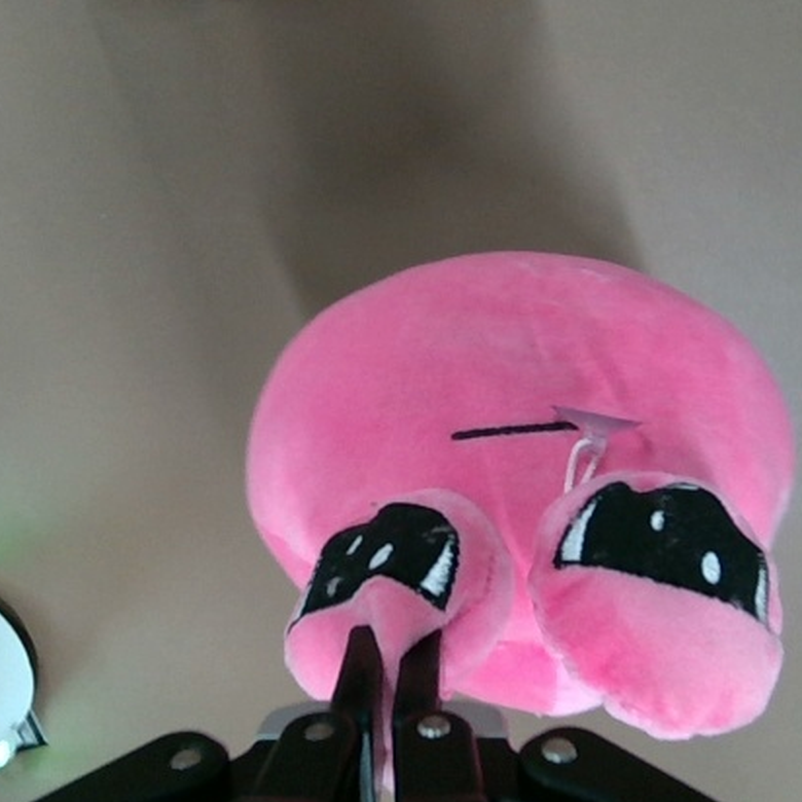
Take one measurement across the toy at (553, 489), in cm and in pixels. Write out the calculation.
Physical size ≈ 15.7 cm
Opposite edges: (250, 454), (780, 516)
Apparent size = √((780 - 250)² + (516 - 454)²) = 534 px
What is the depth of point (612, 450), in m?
0.203
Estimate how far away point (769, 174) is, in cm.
41.9
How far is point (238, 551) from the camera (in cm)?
54.5
